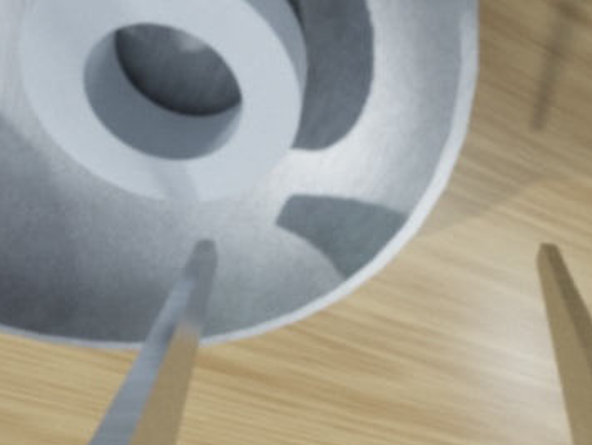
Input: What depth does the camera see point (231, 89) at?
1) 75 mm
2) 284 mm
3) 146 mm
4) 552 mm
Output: 3
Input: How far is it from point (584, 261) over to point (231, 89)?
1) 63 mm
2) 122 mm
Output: 2
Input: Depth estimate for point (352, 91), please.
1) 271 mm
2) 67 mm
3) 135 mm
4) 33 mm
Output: 3
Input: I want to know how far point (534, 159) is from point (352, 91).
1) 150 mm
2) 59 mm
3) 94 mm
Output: 2
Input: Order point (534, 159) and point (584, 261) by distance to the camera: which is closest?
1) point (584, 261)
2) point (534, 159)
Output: 2
